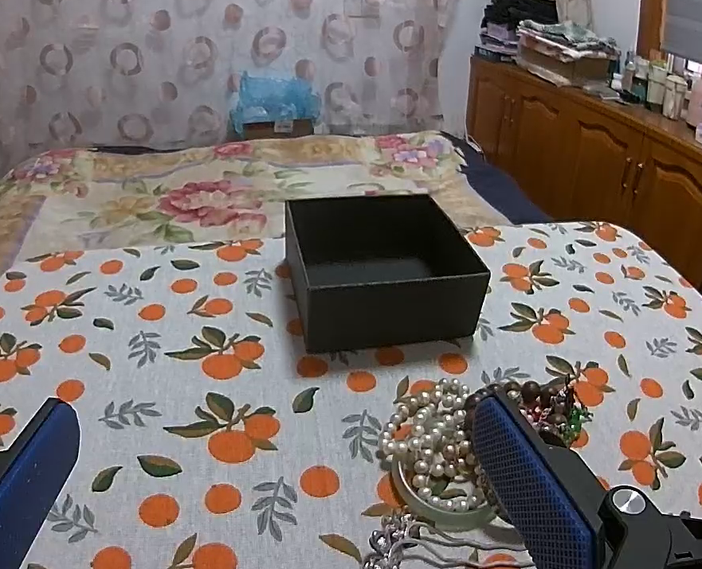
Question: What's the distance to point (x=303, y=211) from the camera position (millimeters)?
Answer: It's roughly 403 millimeters from the lens.

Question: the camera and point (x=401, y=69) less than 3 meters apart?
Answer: Yes

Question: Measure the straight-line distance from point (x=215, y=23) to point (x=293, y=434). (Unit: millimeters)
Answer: Just about 2024 millimeters.

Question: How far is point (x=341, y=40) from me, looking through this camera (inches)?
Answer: Close to 79 inches.

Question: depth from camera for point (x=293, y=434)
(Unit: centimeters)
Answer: 28 centimeters from the camera.

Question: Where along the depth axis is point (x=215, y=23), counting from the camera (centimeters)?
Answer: Roughly 182 centimeters.

